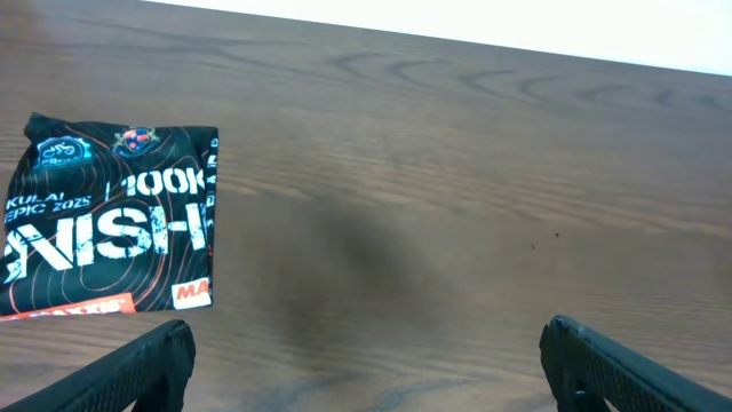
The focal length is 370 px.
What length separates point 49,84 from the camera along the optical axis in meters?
0.471

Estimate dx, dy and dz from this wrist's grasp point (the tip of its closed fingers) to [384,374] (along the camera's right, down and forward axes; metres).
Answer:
(0.016, 0.119, 0.241)

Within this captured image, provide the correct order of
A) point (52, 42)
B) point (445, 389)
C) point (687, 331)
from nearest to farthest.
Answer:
point (445, 389) → point (687, 331) → point (52, 42)

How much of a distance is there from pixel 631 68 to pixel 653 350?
512 millimetres

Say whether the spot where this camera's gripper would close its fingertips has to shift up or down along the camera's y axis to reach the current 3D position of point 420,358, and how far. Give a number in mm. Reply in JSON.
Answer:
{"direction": "down", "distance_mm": 109}

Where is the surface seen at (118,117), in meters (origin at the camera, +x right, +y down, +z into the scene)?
(-0.310, -0.111, 0.456)

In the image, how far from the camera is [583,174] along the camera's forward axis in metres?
0.500

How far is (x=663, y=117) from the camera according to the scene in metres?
0.591

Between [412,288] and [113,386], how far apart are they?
0.335m

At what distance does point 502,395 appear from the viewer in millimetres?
339

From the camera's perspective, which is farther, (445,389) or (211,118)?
(211,118)

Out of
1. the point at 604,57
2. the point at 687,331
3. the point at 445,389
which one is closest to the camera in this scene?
the point at 445,389

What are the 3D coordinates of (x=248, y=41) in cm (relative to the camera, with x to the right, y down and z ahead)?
(-18.3, -25.2, 56.4)

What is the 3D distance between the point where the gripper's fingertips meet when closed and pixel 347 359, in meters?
0.267

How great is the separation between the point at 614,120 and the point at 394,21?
381mm

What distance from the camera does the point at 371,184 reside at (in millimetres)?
447

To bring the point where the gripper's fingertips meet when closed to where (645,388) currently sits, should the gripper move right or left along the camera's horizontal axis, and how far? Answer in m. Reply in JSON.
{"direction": "right", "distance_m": 0.048}

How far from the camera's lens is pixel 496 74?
592 millimetres

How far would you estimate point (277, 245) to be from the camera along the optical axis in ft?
1.281

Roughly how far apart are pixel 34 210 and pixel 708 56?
97.6 cm

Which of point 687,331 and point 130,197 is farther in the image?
point 687,331

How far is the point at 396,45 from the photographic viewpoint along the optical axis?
1.977 feet

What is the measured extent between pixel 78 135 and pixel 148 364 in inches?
16.41

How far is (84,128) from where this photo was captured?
1.280 feet

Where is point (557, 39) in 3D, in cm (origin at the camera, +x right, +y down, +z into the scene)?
(31.6, -28.0, 61.6)

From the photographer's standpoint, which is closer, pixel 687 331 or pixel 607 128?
pixel 687 331

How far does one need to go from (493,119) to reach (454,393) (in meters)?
0.371
